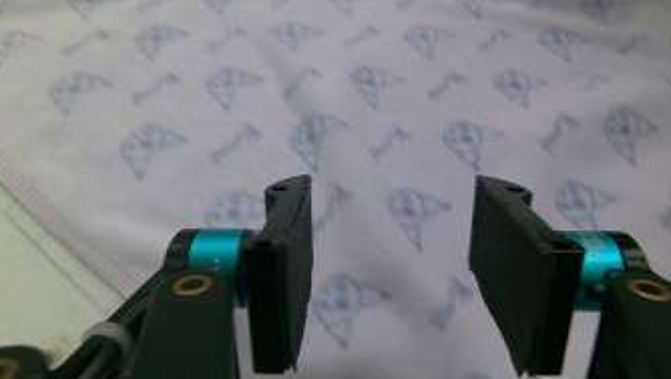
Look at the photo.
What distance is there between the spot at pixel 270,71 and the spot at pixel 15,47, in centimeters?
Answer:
Approx. 14.5 centimeters
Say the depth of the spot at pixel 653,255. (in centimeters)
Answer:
Approx. 17.8 centimeters
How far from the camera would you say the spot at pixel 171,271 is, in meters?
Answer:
Approx. 0.078 meters
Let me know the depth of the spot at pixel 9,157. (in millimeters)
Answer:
Approx. 204 millimeters
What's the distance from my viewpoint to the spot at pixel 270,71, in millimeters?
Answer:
Approx. 243 millimeters
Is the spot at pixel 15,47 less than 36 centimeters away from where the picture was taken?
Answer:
Yes
